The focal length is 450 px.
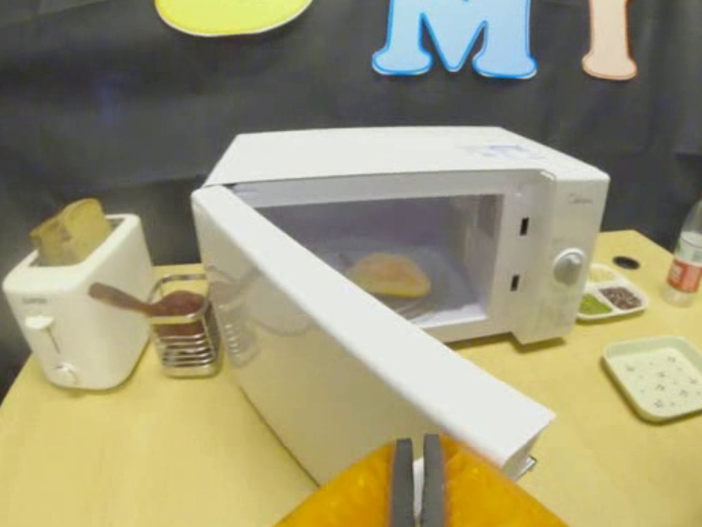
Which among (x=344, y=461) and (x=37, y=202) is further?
(x=37, y=202)

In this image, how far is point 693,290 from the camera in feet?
1.912

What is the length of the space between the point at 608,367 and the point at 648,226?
72.5 centimetres

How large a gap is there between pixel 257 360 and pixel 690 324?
25.93 inches

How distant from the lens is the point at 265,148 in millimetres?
542

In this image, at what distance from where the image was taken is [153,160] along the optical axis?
714 mm

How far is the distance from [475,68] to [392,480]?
2.871 feet

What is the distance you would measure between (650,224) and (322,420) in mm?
1113

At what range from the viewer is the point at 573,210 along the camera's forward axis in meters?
0.442

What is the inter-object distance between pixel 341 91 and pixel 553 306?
0.557 metres

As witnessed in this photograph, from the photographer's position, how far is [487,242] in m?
0.522

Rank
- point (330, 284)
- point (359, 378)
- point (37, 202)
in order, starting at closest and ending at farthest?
point (359, 378) < point (330, 284) < point (37, 202)

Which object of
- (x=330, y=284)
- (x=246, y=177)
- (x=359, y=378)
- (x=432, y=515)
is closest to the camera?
(x=432, y=515)

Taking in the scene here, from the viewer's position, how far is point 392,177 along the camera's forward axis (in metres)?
0.423

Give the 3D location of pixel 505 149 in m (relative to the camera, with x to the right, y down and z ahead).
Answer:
(0.196, -0.166, 0.523)

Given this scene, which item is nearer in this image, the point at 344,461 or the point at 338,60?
the point at 344,461

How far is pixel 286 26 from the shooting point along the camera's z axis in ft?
2.204

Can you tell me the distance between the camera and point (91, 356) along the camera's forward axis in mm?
451

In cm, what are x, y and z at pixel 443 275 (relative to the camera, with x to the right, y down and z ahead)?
(13.4, 2.0, 62.9)

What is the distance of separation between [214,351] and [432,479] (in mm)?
475

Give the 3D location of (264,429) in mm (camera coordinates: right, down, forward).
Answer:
(-101, 207, 450)

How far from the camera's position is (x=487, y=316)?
55.4 centimetres

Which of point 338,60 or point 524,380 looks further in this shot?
point 338,60
